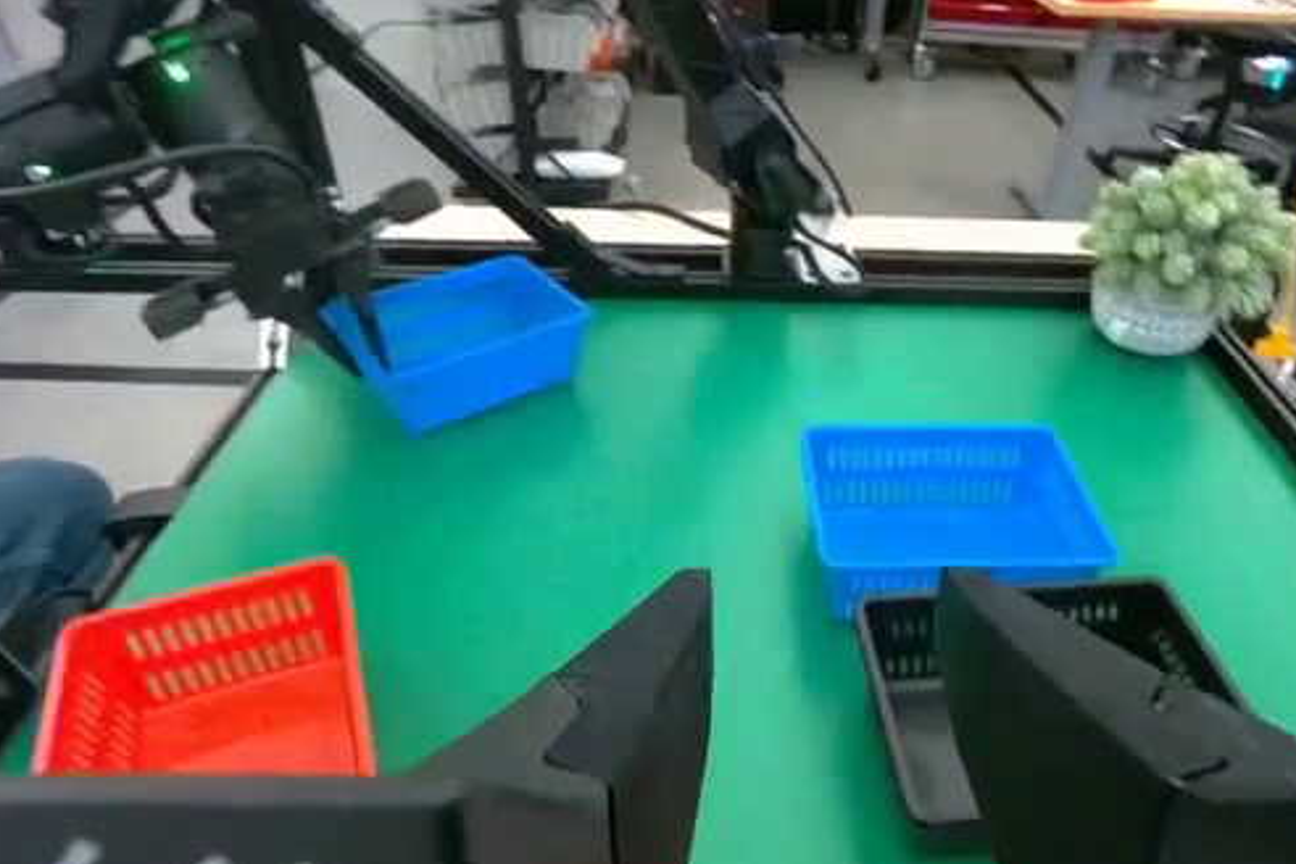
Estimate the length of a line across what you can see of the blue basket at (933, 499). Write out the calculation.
Physical size ~ 14.7 cm
Edge pixels: (815, 525), (1078, 482)
Apparent size = sqrt((1078 - 815)**2 + (525 - 482)**2) = 266 px
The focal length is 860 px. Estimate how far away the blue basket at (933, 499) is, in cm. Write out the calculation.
Depth = focal length * physical size / apparent size = 860 * 14.7 / 266 = 47.5 cm
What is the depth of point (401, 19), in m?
3.31
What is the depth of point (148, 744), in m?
0.38
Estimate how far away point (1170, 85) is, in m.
3.74
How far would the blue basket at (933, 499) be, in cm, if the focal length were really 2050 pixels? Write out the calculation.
Depth = focal length * physical size / apparent size = 2050 * 14.7 / 266 = 113.3 cm
